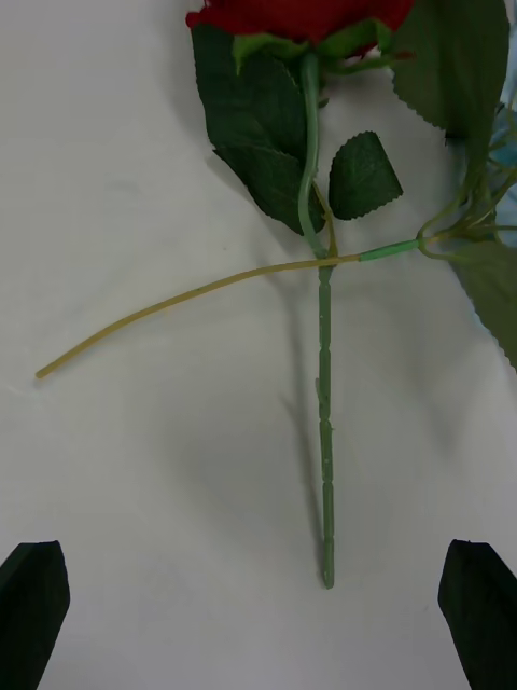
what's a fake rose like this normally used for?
It's normally used for decoration, such as in a vase or a floral arrangement.
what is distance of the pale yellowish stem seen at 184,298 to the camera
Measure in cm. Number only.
19.0
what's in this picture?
A red artificial-looking rose and another leafy stem lie crossed on a white surface, with dark gripper fingers at the bottom corners.
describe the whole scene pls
The camera looks down at a white surface where a green rose stem and a yellowish stem cross each other. A red bloom is partly cut off at the top, with dark green leaves below it and more greenery along the right side. Two dark gripper fingertips show at the bottom left and bottom right corners.
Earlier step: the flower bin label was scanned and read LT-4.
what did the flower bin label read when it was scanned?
The flower bin label read LT-4.
